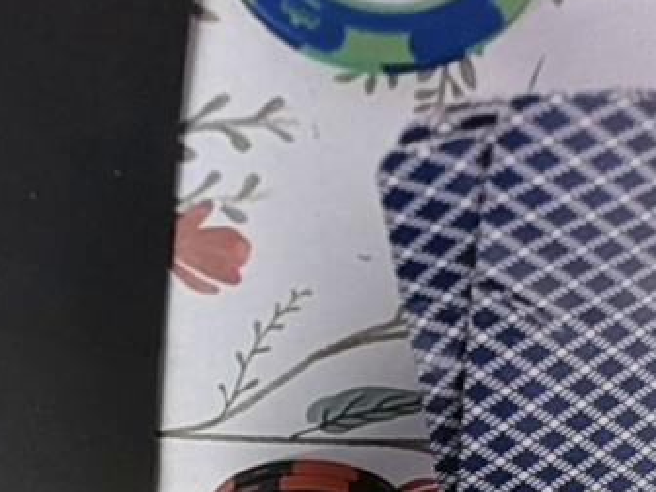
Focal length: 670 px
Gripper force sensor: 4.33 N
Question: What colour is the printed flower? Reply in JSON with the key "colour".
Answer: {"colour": "red"}

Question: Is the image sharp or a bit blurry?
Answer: A bit blurry

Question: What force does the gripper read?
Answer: 4.33 N

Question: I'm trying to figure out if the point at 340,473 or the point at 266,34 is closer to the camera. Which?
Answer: the point at 266,34

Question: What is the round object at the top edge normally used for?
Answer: It looks like a poker chip, which is normally used for betting in games.

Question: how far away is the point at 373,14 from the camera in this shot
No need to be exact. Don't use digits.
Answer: seven centimetres

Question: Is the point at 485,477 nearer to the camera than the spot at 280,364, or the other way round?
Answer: the point at 485,477

